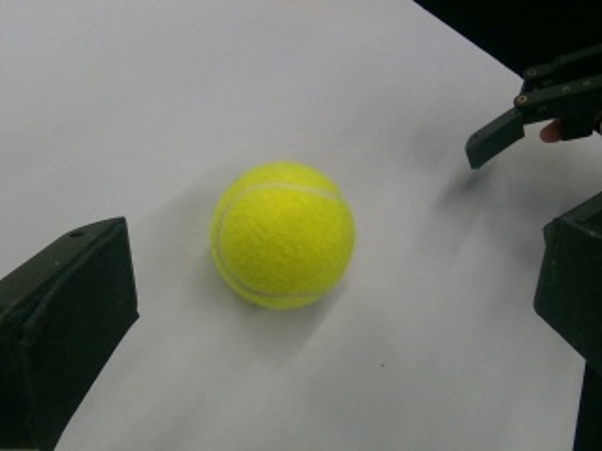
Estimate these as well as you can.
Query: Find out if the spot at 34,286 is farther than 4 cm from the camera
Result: yes
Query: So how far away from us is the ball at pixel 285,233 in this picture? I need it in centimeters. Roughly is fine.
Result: 16
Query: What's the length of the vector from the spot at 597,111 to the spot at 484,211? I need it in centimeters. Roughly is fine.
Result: 9
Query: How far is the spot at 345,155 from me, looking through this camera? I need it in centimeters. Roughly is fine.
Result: 28
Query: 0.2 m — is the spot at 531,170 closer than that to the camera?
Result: no
